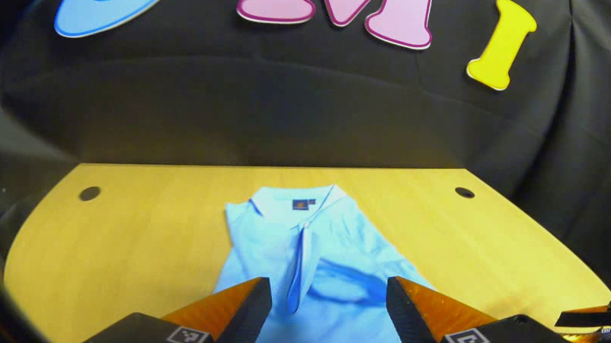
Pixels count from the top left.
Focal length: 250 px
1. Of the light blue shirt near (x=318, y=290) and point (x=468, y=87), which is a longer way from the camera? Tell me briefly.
Point (x=468, y=87) is deeper.
